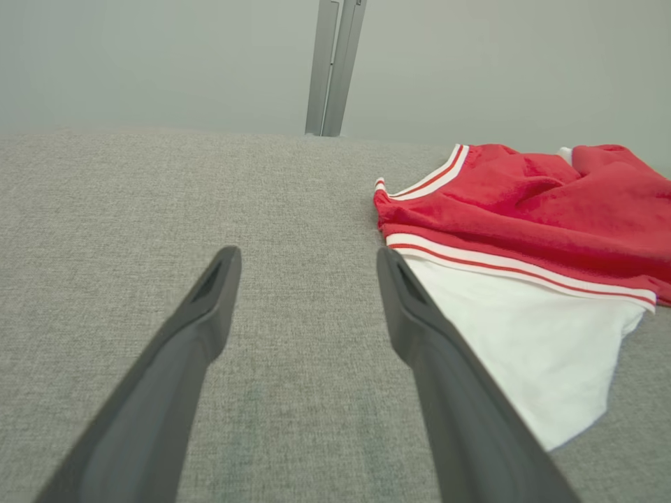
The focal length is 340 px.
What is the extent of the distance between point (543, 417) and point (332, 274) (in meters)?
0.12

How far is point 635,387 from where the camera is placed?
0.604 feet

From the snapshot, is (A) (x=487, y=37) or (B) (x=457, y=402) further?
(A) (x=487, y=37)

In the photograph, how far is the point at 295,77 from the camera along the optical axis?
591 millimetres

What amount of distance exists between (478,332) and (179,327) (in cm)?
15.8

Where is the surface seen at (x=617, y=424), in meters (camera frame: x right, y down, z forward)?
(0.131, 0.081, 0.168)

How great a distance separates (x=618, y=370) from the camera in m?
0.19

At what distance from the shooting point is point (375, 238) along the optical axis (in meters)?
0.23

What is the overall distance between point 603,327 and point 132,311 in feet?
0.81

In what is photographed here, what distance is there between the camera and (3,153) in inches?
9.69

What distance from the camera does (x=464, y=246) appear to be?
0.23 metres

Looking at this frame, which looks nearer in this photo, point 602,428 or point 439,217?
point 602,428

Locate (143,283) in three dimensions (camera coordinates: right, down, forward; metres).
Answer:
(-0.102, 0.017, 0.171)

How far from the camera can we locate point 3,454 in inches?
4.25

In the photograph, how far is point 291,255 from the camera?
0.20 metres

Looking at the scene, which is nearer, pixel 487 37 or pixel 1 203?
pixel 1 203

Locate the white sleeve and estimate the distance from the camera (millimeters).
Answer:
[522,334], 189 millimeters

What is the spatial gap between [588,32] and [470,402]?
2.712 ft
